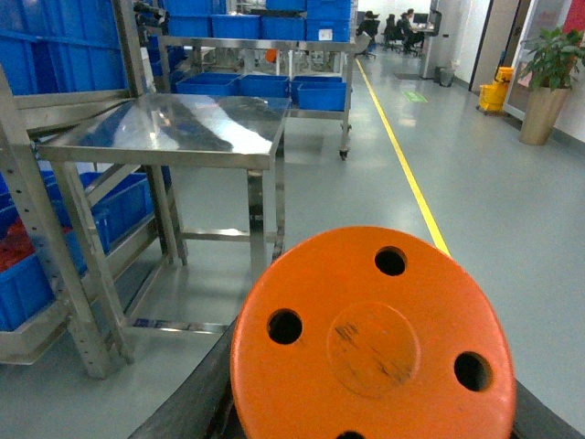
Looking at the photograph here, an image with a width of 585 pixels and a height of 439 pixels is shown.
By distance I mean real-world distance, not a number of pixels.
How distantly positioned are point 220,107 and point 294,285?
1262 mm

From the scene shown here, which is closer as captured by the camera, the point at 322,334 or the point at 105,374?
the point at 322,334

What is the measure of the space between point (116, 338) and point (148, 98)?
83.4 cm

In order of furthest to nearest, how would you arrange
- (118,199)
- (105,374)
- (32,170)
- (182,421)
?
(118,199), (105,374), (32,170), (182,421)

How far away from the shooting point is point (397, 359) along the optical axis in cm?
7.0

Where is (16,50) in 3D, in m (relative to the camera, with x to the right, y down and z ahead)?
(-0.718, -0.453, 0.934)

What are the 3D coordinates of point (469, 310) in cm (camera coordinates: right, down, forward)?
(3.2, 1.6, 6.9)

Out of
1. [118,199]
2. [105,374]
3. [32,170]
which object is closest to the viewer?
[32,170]

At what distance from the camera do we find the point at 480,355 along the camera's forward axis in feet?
0.222

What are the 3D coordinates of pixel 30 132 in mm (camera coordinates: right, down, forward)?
(-632, -226, 862)

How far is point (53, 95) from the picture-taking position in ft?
3.191

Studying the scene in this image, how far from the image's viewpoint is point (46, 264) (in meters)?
0.941

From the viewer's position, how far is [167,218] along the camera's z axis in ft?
5.254

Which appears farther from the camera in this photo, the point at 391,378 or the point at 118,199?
the point at 118,199

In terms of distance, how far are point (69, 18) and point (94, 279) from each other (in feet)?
2.488

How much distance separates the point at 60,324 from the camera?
103.9 cm

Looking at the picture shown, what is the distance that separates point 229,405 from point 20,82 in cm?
120.6

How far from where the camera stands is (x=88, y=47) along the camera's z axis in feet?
3.741

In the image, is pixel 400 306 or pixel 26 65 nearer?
pixel 400 306

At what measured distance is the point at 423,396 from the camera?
0.222ft

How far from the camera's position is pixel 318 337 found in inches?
2.78

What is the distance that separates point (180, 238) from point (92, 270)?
2.103 ft

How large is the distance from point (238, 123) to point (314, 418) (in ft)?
3.462
